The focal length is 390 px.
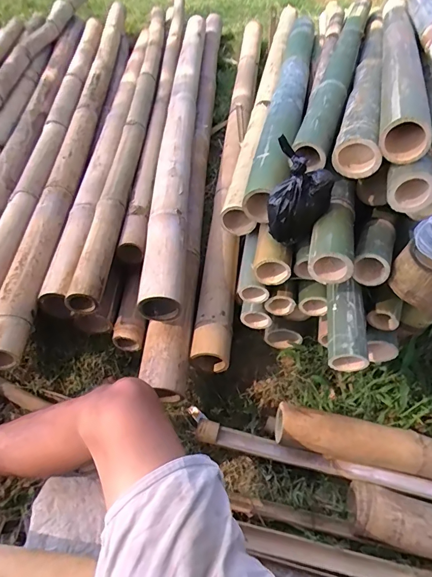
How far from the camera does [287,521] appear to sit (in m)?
0.712

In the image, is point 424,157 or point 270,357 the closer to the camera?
point 424,157

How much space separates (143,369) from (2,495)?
347mm

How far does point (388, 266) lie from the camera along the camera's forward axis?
60.4 centimetres

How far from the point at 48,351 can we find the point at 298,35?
3.616 feet

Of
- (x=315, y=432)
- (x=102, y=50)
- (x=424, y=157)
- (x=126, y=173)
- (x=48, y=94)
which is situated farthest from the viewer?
(x=102, y=50)

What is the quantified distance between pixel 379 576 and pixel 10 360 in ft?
2.419

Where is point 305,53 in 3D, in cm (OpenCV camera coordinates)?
(24.8, -64.9, 107.9)

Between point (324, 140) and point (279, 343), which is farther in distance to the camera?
point (279, 343)

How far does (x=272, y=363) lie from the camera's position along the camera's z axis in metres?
0.886

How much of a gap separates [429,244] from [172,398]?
20.23 inches

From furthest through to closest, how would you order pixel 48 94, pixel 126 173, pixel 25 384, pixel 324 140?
pixel 48 94 → pixel 126 173 → pixel 25 384 → pixel 324 140

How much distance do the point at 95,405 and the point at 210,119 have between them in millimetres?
1056

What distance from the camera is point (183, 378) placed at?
72.5cm

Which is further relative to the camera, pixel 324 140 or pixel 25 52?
pixel 25 52

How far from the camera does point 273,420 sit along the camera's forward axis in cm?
80.9

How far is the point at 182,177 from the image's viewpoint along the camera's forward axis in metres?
0.923

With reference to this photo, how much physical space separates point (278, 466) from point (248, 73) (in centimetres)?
135.9

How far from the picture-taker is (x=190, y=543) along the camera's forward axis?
0.434m

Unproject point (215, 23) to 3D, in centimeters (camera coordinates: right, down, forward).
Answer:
(-0.4, -122.2, 180.7)

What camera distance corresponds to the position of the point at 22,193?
0.919 meters

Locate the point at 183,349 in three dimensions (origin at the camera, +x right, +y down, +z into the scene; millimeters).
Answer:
(-62, 117, 751)

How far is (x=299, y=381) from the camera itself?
84.4cm
